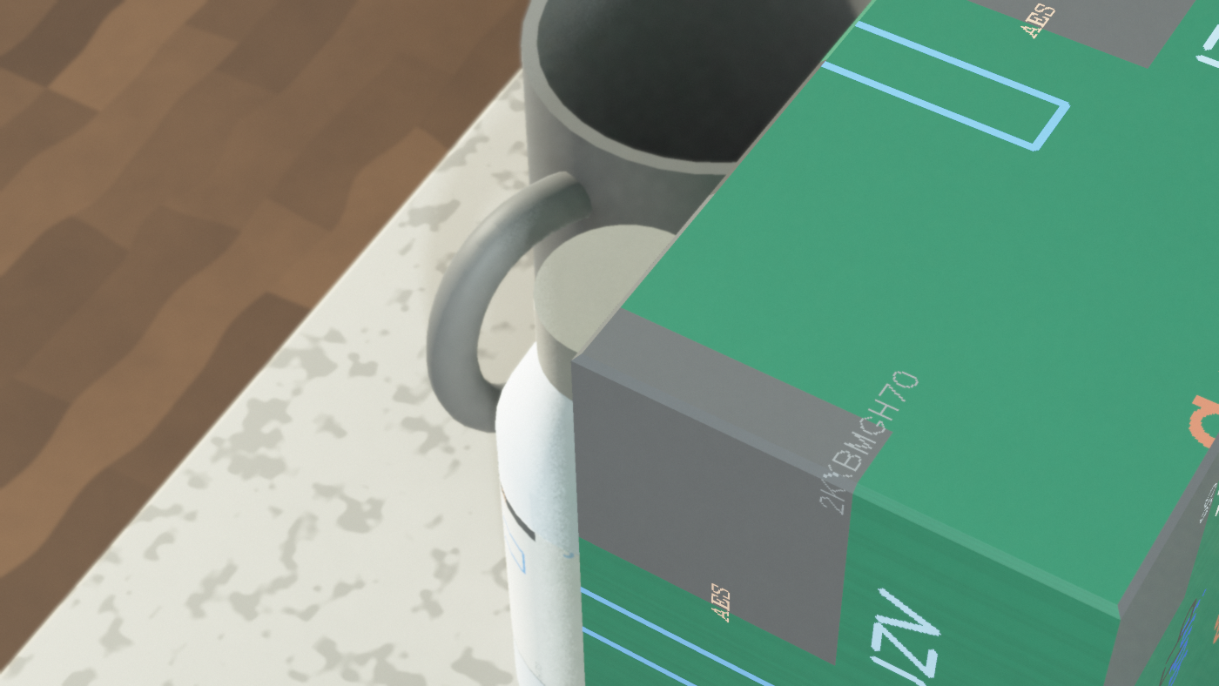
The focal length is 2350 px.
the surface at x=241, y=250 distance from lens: 6 ft.
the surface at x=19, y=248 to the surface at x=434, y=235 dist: 4 ft.
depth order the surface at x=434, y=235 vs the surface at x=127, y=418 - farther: The surface at x=127, y=418.
